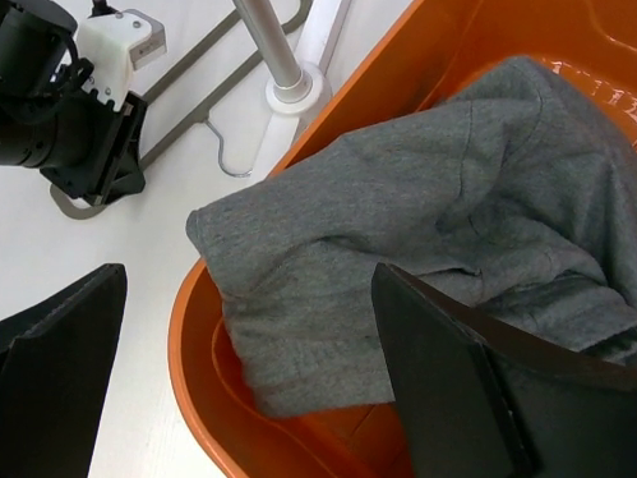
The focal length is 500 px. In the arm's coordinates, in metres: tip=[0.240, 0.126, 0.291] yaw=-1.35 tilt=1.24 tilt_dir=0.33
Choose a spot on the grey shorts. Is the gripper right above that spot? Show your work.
Grey shorts: at (414, 205)
Spot straight below the gripper: (312, 320)
Offset right in the picture: about 0.052 m
Offset up in the picture: about 0.054 m
Picture right, in the arm's axes = (cos(yaw), sin(yaw)) = (cos(-1.35), sin(-1.35)) = (0.219, -0.976)
Picture up, in the arm's axes = (-sin(yaw), cos(yaw)) = (0.976, 0.219)
Move = offset right * picture right + offset up * picture up = 0.052 * (0.219, -0.976) + 0.054 * (0.976, 0.219) = (0.064, -0.039) m
New position = tip + move = (0.240, 0.126) + (0.064, -0.039) = (0.304, 0.087) m
Distance to move = sqrt(0.064^2 + (-0.039)^2) = 0.075 m
Lined up (within 0.02 m)? 0.075 >= 0.02, so no
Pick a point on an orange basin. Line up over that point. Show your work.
Orange basin: at (203, 403)
Spot straight below the gripper: (312, 320)
Offset right in the picture: about -0.063 m
Offset up in the picture: about -0.037 m
Picture right, in the arm's axes = (cos(yaw), sin(yaw)) = (cos(-1.35), sin(-1.35)) = (0.219, -0.976)
Picture up, in the arm's axes = (-sin(yaw), cos(yaw)) = (0.976, 0.219)
Move = offset right * picture right + offset up * picture up = -0.063 * (0.219, -0.976) + (-0.037) * (0.976, 0.219) = (-0.050, 0.053) m
New position = tip + move = (0.240, 0.126) + (-0.050, 0.053) = (0.190, 0.179) m
Distance to move = sqrt((-0.050)^2 + 0.053^2) = 0.073 m
Lined up already (within 0.02 m)? 0.073 >= 0.02, so no
